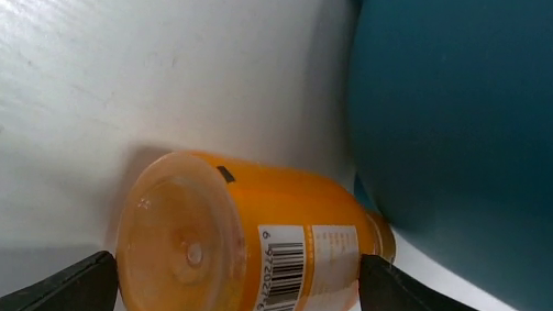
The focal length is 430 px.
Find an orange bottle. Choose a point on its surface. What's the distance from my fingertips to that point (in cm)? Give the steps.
Where the fingertips would meet: pixel (235, 263), depth ≈ 14.9 cm
Orange bottle: pixel (239, 254), depth ≈ 11.1 cm
Forward = object depth - fingertip depth = 11.1 - 14.9 = -3.8 cm
Right of the fingertips ≈ 0.2 cm
Down from the fingertips ≈ -0.7 cm
Distance = sqrt(forward^2 + right^2 + down^2) = sqrt((-3.8)^2 + 0.2^2 + (-0.7)^2) = 3.9 cm
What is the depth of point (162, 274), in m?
0.13
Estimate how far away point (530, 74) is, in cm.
11.4
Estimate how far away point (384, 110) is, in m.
0.16
